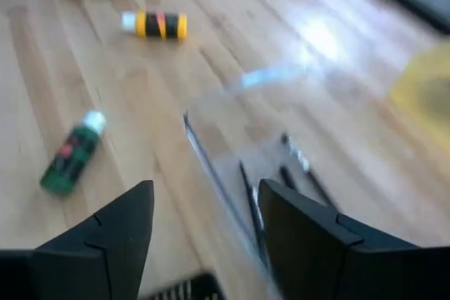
### Pushing the white cap at (94, 121) leftward: does that bring it nearer the image centre? Format: JSON
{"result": "no"}

### From the wrist camera's view, if the gripper slides right, is it moving toward or away from the yellow bottle at (150, 24)? Format: JSON
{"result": "away from"}

### Suppose the yellow bottle at (150, 24) gets flicked horizontally so it crosses the whole picture before leaving. Does it go left or right? Format: JSON
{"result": "right"}

### The white cap at (94, 121) would linger in the frame longest under a pan in which direction, right or left? Format: JSON
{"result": "left"}

